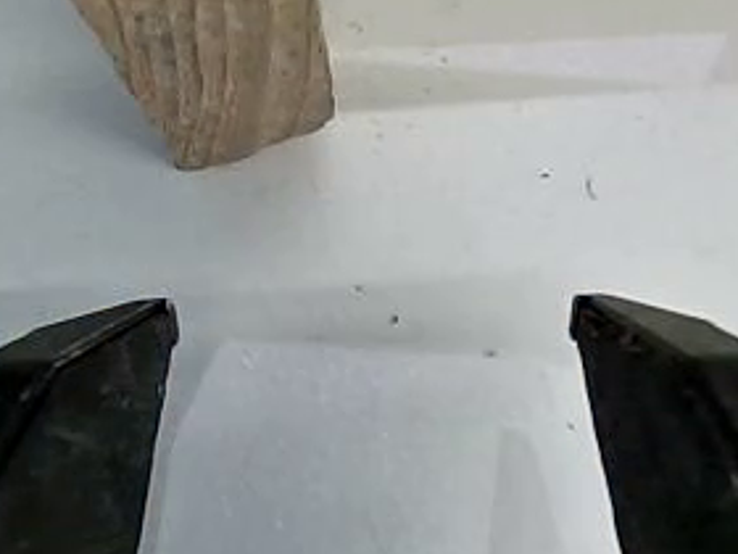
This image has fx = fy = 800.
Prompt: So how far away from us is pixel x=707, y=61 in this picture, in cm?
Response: 13.6 cm.

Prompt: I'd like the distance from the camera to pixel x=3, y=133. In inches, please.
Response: 4.7 in.

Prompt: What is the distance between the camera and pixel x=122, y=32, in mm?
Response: 92 mm.

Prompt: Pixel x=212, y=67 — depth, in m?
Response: 0.100 m.

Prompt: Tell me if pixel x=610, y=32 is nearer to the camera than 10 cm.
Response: Nope.

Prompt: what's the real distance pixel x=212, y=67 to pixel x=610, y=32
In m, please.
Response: 0.073 m.

